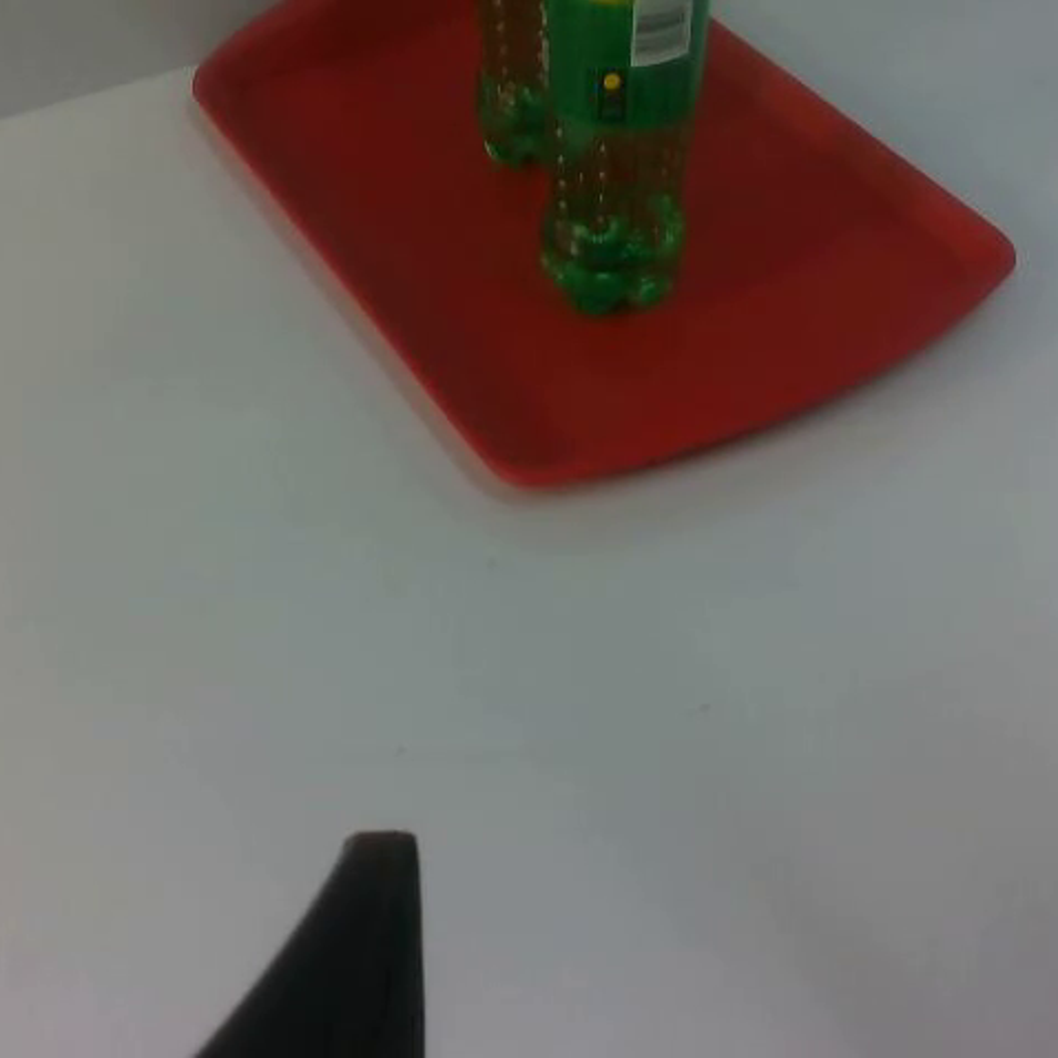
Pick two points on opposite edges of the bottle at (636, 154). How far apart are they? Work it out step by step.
Real size ≈ 5.4 cm
Endpoints: (549, 153), (686, 155)
Apparent size = sqrt((686 - 549)^2 + (155 - 153)^2) = 137 px
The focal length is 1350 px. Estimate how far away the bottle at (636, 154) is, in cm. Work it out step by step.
Distance = focal length * real size / apparent size = 1350 * 5.4 / 137 = 53.2 cm
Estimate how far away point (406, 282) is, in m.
0.61
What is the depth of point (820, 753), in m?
0.45
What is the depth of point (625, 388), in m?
0.56
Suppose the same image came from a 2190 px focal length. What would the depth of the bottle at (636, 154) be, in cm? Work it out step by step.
Distance = focal length * real size / apparent size = 2190 * 5.4 / 137 = 86.3 cm
